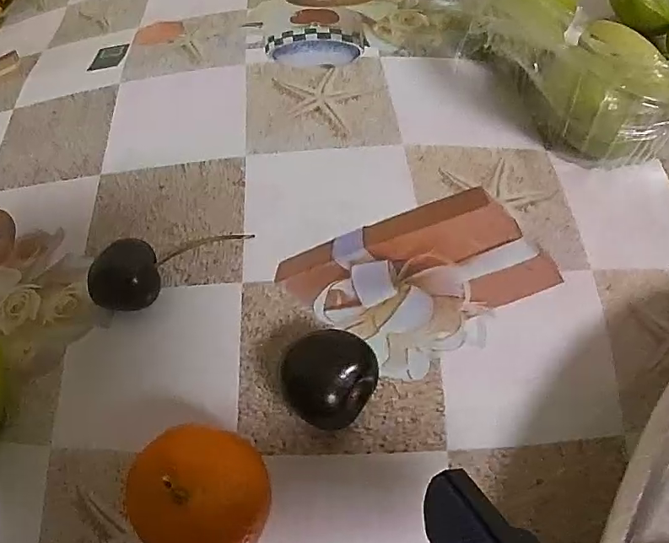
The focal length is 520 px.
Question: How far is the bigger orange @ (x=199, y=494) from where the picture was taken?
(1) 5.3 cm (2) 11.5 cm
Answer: 2

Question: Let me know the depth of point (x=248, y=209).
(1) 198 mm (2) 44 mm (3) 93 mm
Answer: 1

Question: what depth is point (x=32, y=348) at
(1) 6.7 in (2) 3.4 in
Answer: 1

